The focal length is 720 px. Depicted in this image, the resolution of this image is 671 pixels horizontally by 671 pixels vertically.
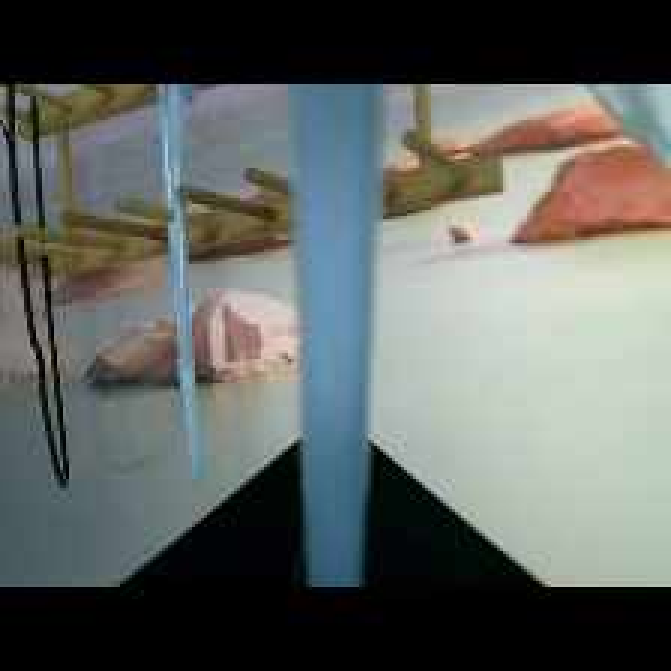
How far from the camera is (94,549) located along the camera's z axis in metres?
0.457

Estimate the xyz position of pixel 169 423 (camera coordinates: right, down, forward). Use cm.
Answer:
(-8.6, 4.6, 42.8)

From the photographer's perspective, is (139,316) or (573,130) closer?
(573,130)

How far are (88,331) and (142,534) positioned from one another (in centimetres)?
13.2

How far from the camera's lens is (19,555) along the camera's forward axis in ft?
1.607

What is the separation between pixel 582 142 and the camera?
312mm

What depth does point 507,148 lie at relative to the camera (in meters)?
0.328

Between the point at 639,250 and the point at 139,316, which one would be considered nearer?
the point at 639,250

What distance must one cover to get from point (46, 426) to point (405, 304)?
0.264m

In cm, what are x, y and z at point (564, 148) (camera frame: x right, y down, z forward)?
(11.0, -8.7, 31.6)

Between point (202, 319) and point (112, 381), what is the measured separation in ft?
0.259

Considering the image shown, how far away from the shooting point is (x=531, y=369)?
1.067ft

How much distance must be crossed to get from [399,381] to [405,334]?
0.024 m

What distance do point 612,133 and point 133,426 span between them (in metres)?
0.307

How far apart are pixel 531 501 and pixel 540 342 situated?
7.3cm

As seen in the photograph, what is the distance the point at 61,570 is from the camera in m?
0.471

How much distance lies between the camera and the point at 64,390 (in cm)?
46.9

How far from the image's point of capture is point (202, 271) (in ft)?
1.364

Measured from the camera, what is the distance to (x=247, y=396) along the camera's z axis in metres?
0.402

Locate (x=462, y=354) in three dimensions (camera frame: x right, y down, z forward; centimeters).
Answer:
(7.0, 0.4, 33.9)

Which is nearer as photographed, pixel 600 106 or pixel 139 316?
pixel 600 106
